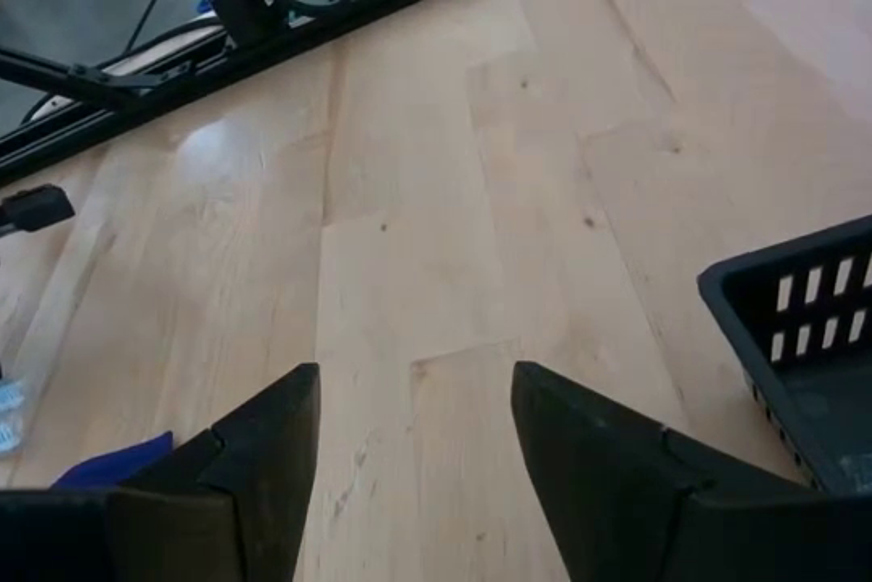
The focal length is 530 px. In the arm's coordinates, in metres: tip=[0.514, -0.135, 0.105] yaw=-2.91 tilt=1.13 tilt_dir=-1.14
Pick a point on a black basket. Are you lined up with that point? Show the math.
Black basket: pixel (790, 293)
Spot straight below the gripper: (507, 524)
Gap right in the image: about 0.092 m
Gap up in the image: about 0.035 m
Image right, in the arm's axes = (cos(yaw), sin(yaw)) = (cos(-2.91), sin(-2.91)) = (-0.973, -0.230)
Image up, in the arm's axes = (-sin(yaw), cos(yaw)) = (0.230, -0.973)
Move = gap right * image right + gap up * image up = 0.092 * (-0.973, -0.230) + 0.035 * (0.230, -0.973) = (-0.081, -0.055) m
New position = tip + move = (0.514, -0.135) + (-0.081, -0.055) = (0.433, -0.190) m
Length of the move = sqrt((-0.081)^2 + (-0.055)^2) = 0.098 m
Lined up (within 0.02 m)? 0.098 >= 0.02, so no
